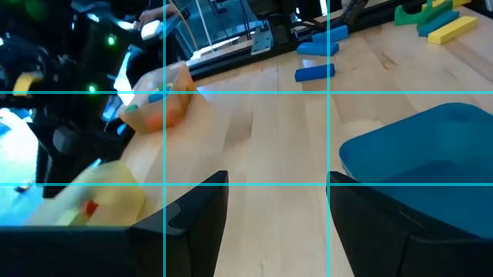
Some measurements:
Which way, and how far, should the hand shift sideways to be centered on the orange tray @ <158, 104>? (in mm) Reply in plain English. Lining my fingers up with the orange tray @ <158, 104> takes a sideways move of 191 millimetres left.
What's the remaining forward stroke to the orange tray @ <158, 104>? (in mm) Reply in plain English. Measured along the approach axis, the fingertips are short of the orange tray @ <158, 104> by 391 millimetres.
